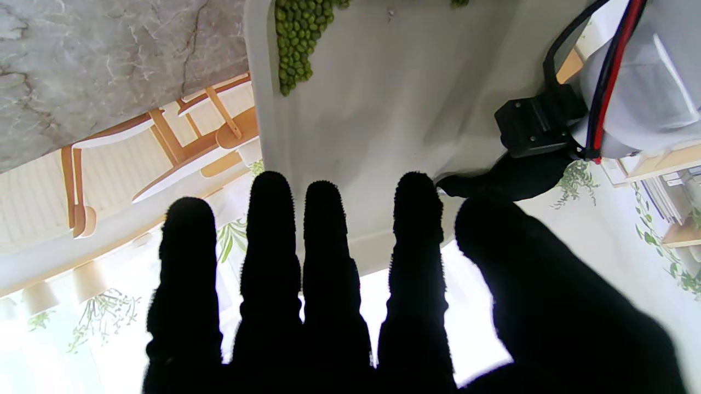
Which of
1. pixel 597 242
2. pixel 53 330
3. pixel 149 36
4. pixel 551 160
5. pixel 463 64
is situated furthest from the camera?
pixel 597 242

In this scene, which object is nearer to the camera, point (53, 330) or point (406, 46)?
point (406, 46)

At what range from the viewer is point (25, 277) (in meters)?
0.396

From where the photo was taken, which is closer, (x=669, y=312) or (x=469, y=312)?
(x=469, y=312)

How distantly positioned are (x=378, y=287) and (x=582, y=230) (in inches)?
12.85

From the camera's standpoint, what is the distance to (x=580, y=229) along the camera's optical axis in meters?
0.448

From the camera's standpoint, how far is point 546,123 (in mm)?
207

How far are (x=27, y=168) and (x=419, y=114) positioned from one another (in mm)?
575

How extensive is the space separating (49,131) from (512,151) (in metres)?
0.568

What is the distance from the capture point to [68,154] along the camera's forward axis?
0.458 metres

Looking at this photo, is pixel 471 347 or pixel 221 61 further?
pixel 221 61

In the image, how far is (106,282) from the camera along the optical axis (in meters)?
0.413

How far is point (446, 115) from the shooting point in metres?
0.255

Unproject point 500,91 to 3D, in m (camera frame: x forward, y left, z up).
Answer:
(0.245, -0.129, 0.089)

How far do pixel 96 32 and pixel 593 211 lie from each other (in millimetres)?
695

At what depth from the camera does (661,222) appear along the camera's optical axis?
0.514 m

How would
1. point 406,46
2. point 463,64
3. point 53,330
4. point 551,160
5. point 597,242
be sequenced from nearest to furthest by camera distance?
point 406,46, point 463,64, point 551,160, point 53,330, point 597,242

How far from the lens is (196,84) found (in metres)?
0.481

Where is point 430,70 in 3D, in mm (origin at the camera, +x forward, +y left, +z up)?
(217, -64, 94)

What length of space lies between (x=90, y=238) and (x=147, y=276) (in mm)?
107

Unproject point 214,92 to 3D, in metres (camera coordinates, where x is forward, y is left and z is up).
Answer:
(0.502, 0.216, 0.179)

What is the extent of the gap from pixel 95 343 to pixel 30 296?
0.109 m

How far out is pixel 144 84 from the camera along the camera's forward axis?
0.421 m
